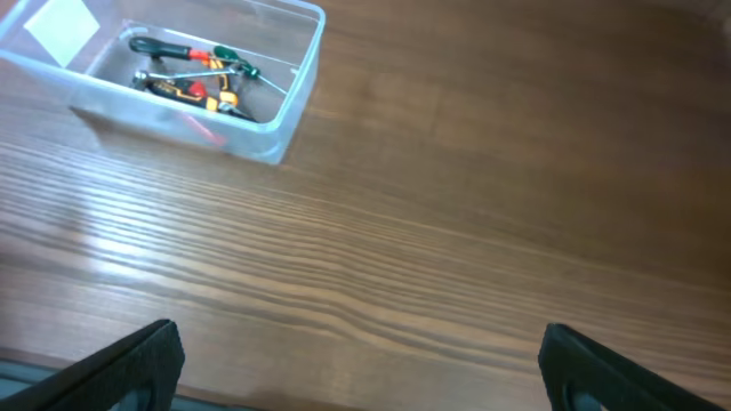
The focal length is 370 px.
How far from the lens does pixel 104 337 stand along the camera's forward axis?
36.7cm

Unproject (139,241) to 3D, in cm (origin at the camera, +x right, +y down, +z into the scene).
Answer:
(-24.6, 4.1, 40.7)

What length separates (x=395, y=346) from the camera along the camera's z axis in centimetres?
39.1

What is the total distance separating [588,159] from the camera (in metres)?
0.512

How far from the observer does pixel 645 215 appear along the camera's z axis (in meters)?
0.485

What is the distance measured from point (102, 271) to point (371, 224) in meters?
0.296

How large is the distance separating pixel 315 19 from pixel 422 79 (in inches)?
6.93

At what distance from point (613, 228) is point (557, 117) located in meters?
0.175

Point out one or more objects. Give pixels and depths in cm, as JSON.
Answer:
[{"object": "container", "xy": [280, 114], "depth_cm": 37.8}]

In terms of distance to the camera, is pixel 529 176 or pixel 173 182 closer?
pixel 173 182

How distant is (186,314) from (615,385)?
1.305 ft

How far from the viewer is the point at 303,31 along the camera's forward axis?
464 millimetres

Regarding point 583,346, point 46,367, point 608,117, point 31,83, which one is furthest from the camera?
point 608,117

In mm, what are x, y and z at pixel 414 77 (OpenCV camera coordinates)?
(75, -185, 538)

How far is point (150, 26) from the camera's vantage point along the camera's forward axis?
1.728 feet

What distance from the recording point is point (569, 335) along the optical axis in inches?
3.28

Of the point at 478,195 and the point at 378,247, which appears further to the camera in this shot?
the point at 478,195

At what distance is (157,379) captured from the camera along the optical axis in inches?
3.30
